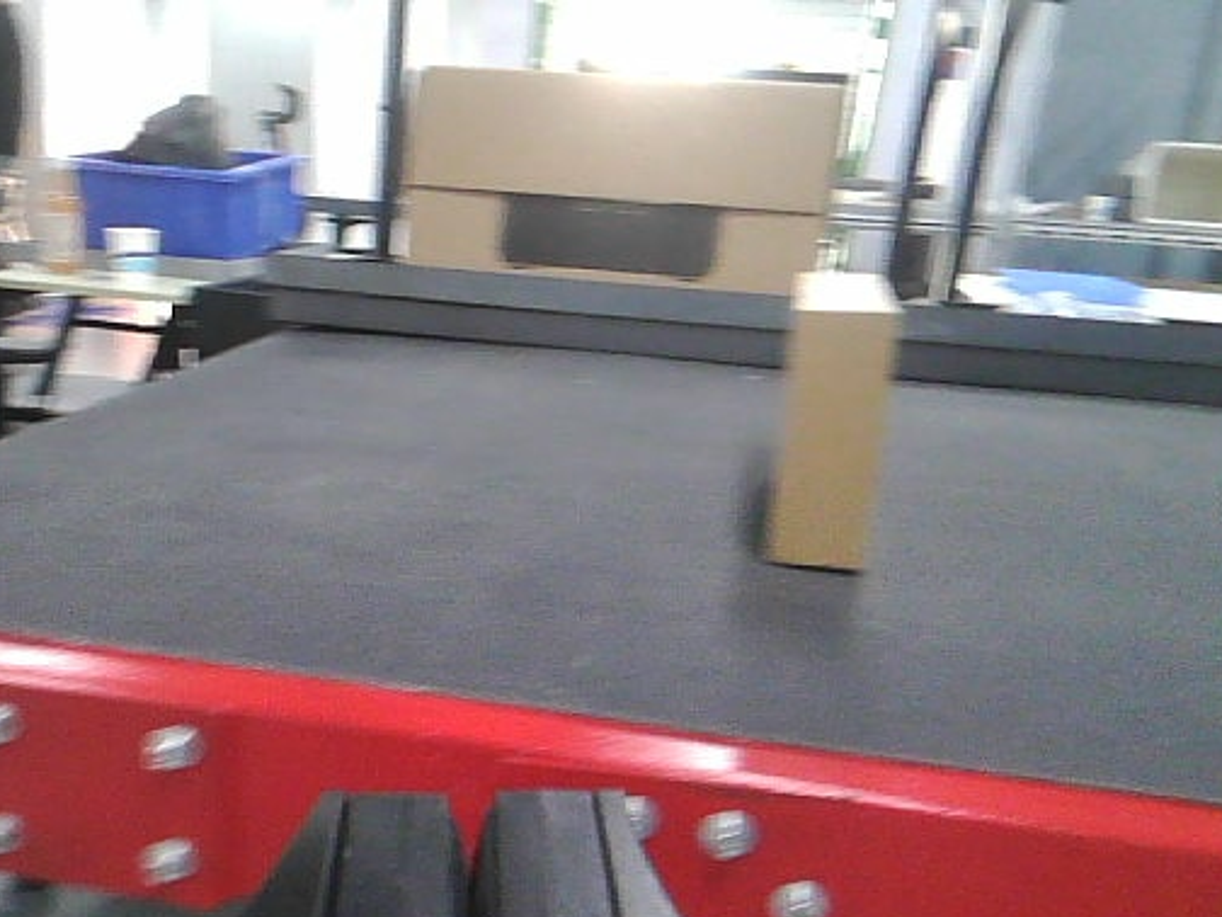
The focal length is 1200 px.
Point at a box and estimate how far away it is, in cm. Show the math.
Location: (844, 333)
Opposite edges: (786, 414), (882, 425)
Size in pixels = √((882 - 786)² + (425 - 414)²) = 97 px
Real size ≈ 4.8 cm
Distance = focal length × real size / size in pixels = 1200 × 4.8 / 97 = 59.4 cm
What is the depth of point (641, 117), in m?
1.445
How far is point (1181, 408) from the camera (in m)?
1.124
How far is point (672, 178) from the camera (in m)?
1.507
